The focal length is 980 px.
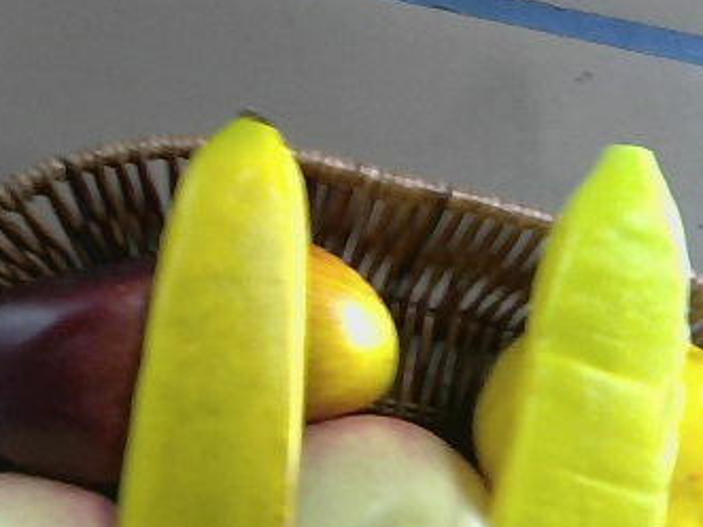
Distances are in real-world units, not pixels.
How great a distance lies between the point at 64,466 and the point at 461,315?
131mm

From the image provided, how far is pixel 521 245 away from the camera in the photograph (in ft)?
0.972

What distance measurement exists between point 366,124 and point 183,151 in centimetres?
7.8

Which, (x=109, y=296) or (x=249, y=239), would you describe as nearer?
(x=249, y=239)

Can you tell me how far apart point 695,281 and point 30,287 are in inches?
7.43

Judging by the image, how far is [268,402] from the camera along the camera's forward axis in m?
0.217

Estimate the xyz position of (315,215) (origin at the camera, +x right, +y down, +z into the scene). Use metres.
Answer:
(-0.011, -0.014, 0.290)

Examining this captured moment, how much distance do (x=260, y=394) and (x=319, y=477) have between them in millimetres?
42

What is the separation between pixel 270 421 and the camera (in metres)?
0.216

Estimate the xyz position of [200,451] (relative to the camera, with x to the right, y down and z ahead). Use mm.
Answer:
(-33, 41, 214)

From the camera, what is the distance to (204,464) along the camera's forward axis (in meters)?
0.213

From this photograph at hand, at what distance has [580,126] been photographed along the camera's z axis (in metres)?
0.340

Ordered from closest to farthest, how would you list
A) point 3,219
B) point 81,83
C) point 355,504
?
point 355,504, point 3,219, point 81,83

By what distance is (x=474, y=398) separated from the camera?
12.54 inches

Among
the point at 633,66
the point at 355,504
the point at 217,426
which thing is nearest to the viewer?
the point at 217,426

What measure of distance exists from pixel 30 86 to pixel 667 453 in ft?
0.710

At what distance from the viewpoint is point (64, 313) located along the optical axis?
0.252 m

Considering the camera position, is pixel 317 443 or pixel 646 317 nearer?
pixel 646 317

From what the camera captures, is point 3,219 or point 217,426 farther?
point 3,219

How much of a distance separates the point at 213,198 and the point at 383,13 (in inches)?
5.01

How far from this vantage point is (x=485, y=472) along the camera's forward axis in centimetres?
26.9

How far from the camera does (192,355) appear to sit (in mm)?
219

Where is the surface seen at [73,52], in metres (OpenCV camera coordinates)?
(-0.091, -0.069, 0.312)
